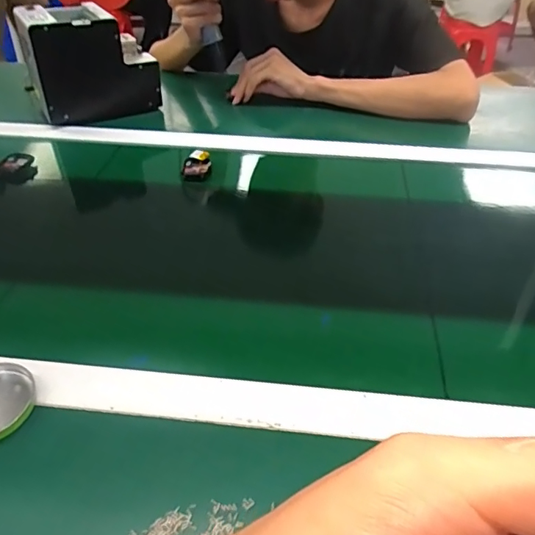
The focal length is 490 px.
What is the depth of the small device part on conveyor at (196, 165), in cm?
67.4
